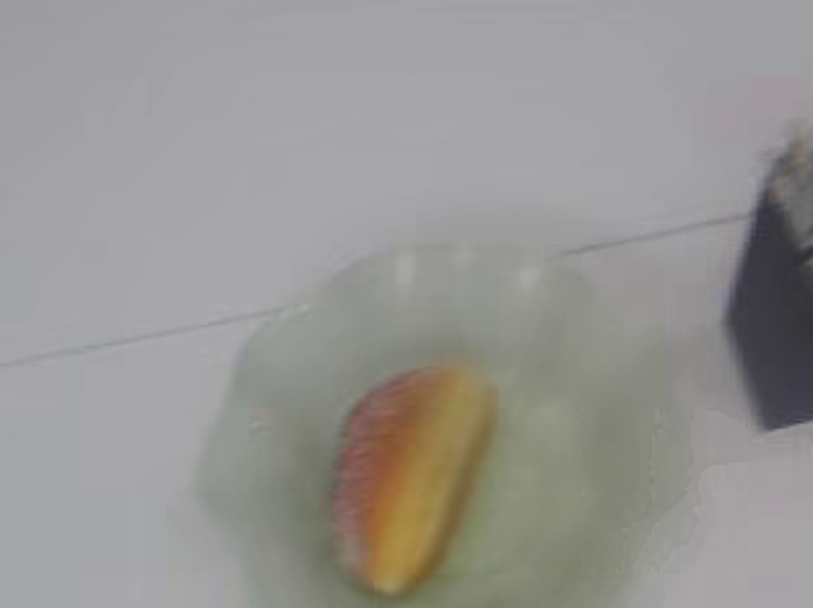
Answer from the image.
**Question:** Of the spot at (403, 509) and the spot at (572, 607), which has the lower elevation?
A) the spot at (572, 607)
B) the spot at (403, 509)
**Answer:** A) the spot at (572, 607)

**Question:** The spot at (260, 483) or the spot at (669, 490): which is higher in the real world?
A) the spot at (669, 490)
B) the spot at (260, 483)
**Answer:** B) the spot at (260, 483)

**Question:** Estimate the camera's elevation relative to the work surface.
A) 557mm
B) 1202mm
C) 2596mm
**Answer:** A) 557mm

